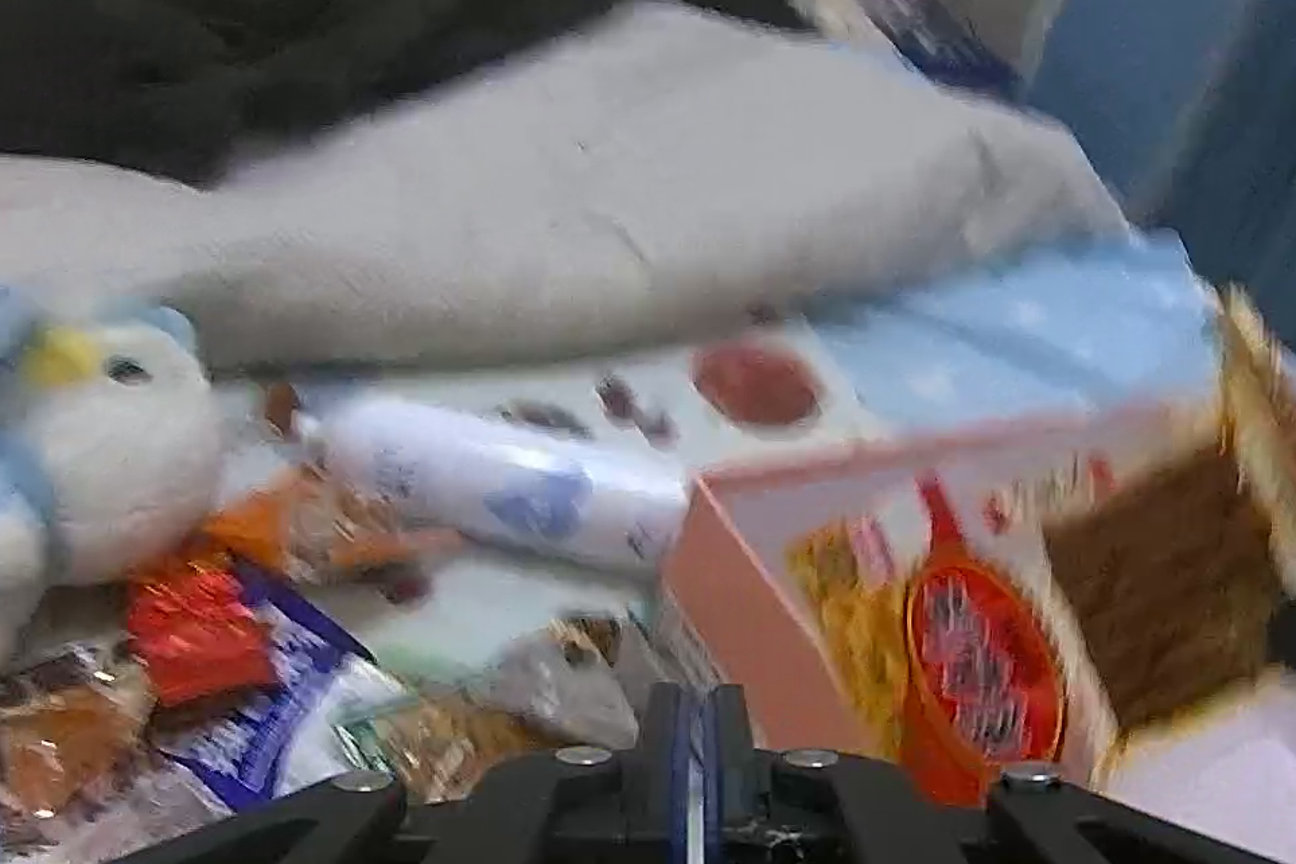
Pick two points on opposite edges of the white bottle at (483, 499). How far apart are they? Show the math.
Physical size ~ 6.1 cm
Edge pixels: (473, 542), (502, 420)
Apparent size = sqrt((502 - 473)**2 + (542 - 420)**2) = 125 px
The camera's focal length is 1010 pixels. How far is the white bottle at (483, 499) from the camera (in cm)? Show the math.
Distance = focal length * physical size / apparent size = 1010 * 6.1 / 125 = 49.3 cm
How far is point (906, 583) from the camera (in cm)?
21.9
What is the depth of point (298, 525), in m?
0.425
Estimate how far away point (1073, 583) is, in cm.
21.1
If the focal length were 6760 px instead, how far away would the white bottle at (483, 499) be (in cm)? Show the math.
Distance = focal length * physical size / apparent size = 6760 * 6.1 / 125 = 329.9 cm
